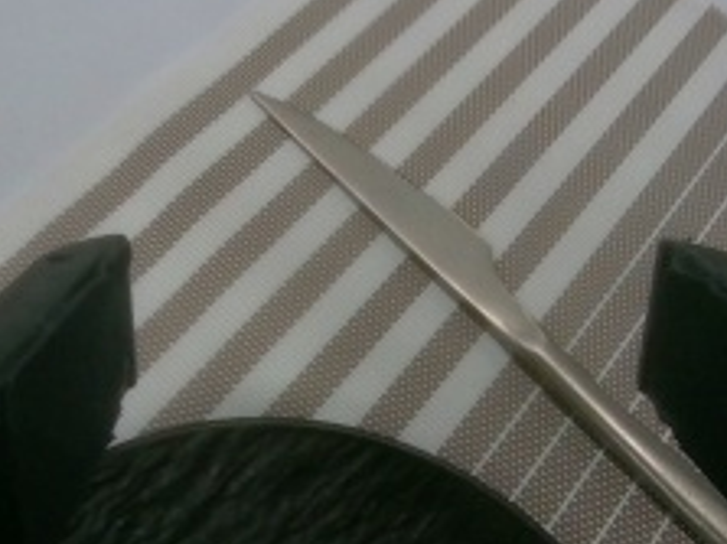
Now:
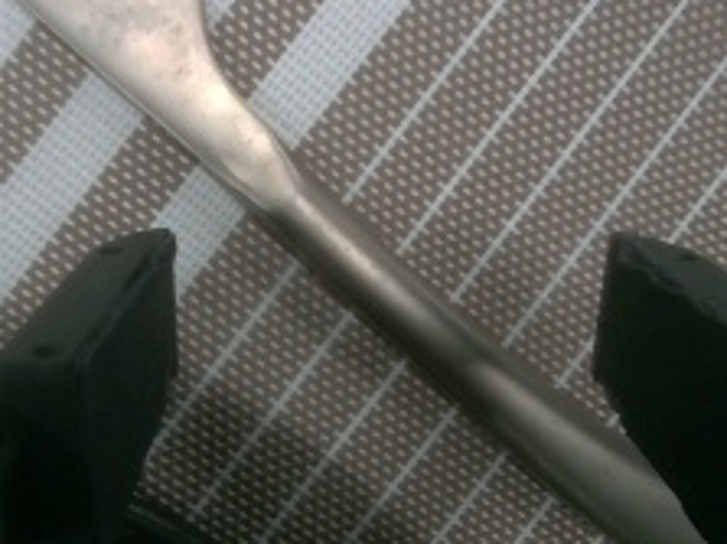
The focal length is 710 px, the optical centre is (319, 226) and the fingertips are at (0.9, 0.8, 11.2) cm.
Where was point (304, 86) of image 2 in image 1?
[542, 290]
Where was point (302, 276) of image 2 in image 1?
[541, 395]
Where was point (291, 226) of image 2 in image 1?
[534, 364]
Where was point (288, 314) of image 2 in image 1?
[535, 418]
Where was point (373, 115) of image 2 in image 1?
[580, 304]
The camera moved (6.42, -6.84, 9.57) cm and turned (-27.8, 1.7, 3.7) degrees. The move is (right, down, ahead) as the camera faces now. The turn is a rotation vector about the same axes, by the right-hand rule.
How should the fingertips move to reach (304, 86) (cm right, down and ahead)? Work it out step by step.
Same point in image 1: (542, 290)
Lens distortion: small
Corrected for the turn = (542, 290) rotated by (27.8, -1.7, -3.7) degrees = (528, -85)
Disparity in x = 528 - 304 = 224 px
Pixels from centre = 528 - 319 = 209 px
Depth = (focal length * move right - pixels from centre * move ahead) / disparity = (710 * 6.42 - 209 * 9.57) / 224 = (4558.2 - 2000.13) / 224 = 2558.07 / 224 = 11.4 cm
Right of the camera = (x - centre x) * depth / focal length = (304 - 319) * 11.4 / 710 = -0.2 cm
Down from the camera = (y - centre y) * depth / focal length = (86 - 226) * 11.4 / 710 = -2.2 cm
Offset = (right, down, depth) - fingertips = (-0.2, -2.2, 11.4) - (0.9, 0.8, 11.2) = (-1.1, -3.0, 0.2) cm
If I closed now, would that point be between the fingertips? no
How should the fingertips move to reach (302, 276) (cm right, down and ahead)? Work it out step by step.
Same point in image 1: (541, 395)
Lens distortion: small
Corrected for the turn = (541, 395) rotated by (27.8, -1.7, -3.7) degrees = (519, 30)
Disparity in y = 30 - 276 = -246 px
Pixels from centre = 30 - 226 = -196 px
Depth = (focal length * move down - pixels from centre * move ahead) / disparity = (710 * (-6.84) - (-196) * 9.57) / (-246) = (-4856.4 - (-1875.72)) / (-246) = -2980.68 / (-246) = 12.1 cm
Right of the camera = (x - centre x) * depth / focal length = (302 - 319) * 12.1 / 710 = -0.3 cm
Down from the camera = (y - centre y) * depth / focal length = (276 - 226) * 12.1 / 710 = 0.9 cm
Offset = (right, down, depth) - fingertips = (-0.3, 0.9, 12.1) - (0.9, 0.8, 11.2) = (-1.2, 0.1, 0.9) cm
If I closed now, would that point be between the fingertips? maybe
